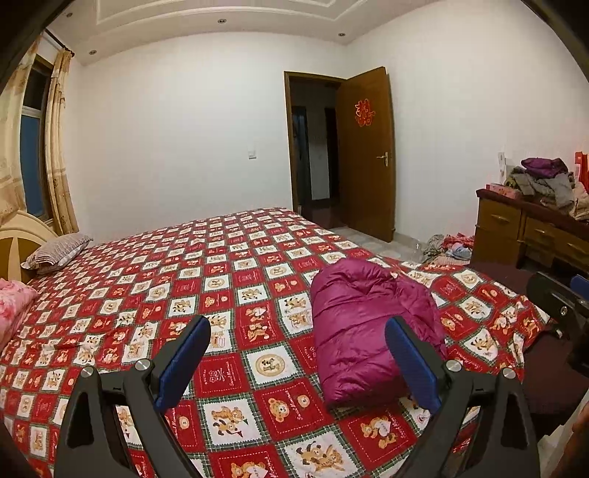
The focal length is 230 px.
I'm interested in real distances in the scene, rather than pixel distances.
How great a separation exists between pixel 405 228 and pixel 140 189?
2.88m

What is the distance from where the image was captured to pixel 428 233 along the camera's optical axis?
1997 millimetres

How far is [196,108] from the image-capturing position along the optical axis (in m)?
1.85

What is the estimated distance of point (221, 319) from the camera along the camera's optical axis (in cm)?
49.0

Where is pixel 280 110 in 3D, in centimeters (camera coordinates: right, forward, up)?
(-18.7, 223.1, 163.3)

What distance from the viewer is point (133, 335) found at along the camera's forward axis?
416 millimetres

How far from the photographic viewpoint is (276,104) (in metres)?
2.18

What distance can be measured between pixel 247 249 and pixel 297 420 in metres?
0.70

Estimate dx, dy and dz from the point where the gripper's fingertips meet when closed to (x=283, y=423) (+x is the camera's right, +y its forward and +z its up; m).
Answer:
(-0.019, 0.123, -0.207)

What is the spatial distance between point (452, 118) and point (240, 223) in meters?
1.91

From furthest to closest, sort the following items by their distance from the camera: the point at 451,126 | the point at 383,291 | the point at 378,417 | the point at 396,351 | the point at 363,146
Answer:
the point at 363,146 → the point at 451,126 → the point at 383,291 → the point at 378,417 → the point at 396,351

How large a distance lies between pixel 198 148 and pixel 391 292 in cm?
232.3

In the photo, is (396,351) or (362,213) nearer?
(396,351)

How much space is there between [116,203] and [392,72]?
3.26m

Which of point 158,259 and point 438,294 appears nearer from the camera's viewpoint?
point 438,294

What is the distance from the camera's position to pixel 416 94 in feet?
5.13

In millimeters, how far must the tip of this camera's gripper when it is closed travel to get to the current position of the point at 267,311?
400

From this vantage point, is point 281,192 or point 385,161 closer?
point 385,161

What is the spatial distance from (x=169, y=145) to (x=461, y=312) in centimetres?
255.7

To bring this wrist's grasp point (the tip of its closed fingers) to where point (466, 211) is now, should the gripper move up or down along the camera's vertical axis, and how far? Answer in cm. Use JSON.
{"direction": "up", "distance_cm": 38.2}

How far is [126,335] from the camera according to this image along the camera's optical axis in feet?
1.35

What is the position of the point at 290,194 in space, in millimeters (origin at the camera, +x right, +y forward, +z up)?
(-75, 2636, 692)

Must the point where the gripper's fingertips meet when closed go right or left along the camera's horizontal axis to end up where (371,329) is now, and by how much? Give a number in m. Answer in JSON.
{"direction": "right", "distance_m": 0.114}

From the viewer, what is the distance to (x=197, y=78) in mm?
1715

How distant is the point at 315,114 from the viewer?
3.92 m

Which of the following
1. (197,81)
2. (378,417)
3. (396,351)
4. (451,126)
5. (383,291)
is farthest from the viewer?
(197,81)

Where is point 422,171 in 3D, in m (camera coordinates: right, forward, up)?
(1.224, 1.875, 0.794)
